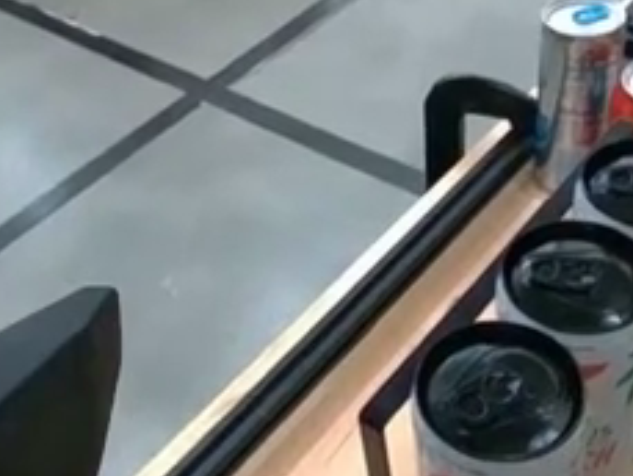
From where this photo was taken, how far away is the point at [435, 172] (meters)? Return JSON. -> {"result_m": 0.74}
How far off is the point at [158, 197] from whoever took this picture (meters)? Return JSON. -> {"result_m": 2.04}
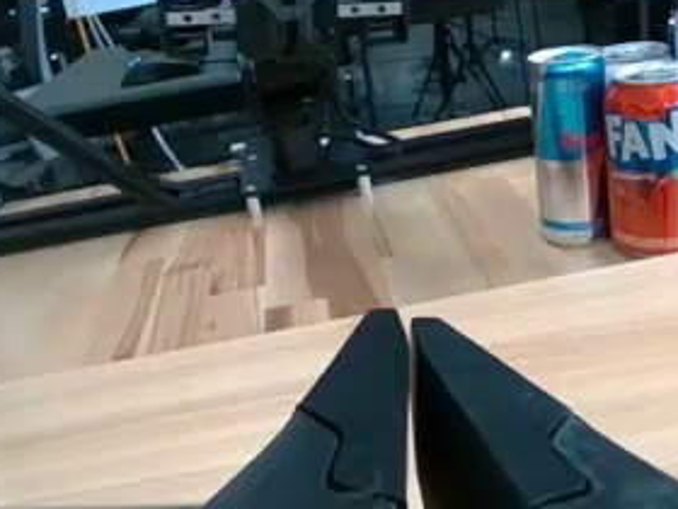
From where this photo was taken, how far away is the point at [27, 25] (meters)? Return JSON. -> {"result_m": 2.98}
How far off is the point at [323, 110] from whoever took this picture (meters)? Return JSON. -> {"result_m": 0.75}
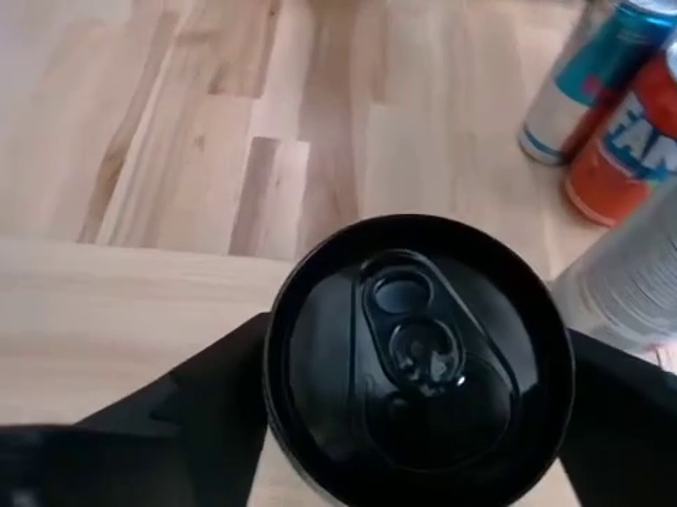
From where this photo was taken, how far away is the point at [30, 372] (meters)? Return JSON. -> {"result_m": 0.23}
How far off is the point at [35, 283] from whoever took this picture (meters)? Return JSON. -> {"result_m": 0.25}
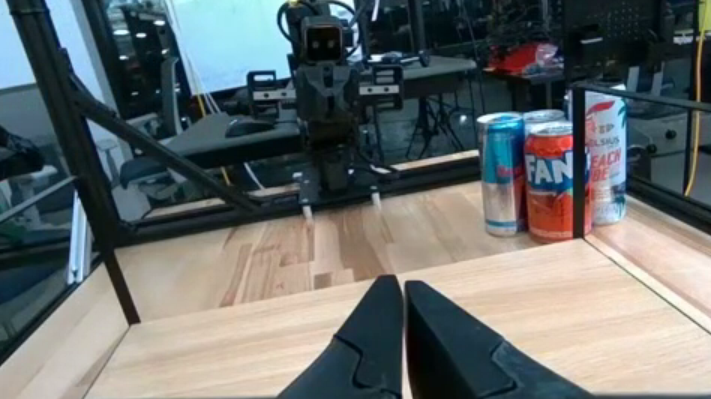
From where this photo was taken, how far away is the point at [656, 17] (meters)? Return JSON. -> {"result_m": 2.26}
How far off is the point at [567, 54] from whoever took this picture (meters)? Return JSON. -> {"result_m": 2.30}
